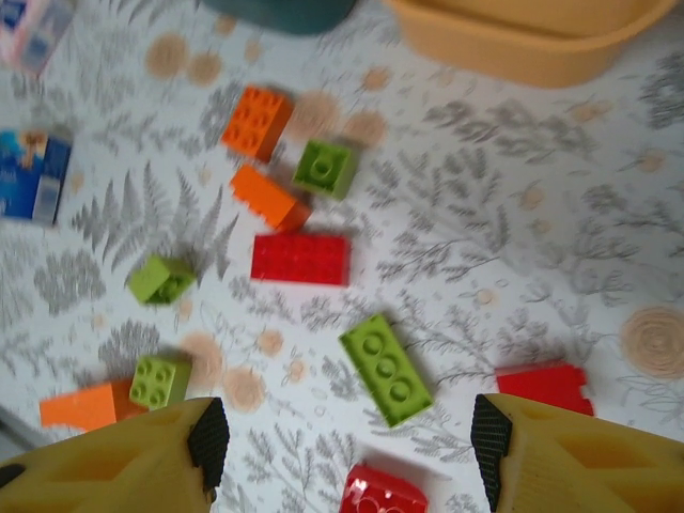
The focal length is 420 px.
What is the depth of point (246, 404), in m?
0.287
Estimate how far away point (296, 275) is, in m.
0.269
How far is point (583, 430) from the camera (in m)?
0.071
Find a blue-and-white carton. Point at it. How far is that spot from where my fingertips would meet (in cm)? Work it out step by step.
Where the fingertips would meet: at (350, 415), depth ~ 9.3 cm
Blue-and-white carton: at (32, 176), depth ~ 33.1 cm
Ahead = object depth - fingertip depth = 33.1 - 9.3 = 23.8 cm
Right of the fingertips ~ -25.2 cm
Down from the fingertips ~ -9.9 cm
Total distance = sqrt(ahead**2 + right**2 + down**2) = sqrt(23.8**2 + (-25.2)**2 + (-9.9)**2) = 36.0 cm
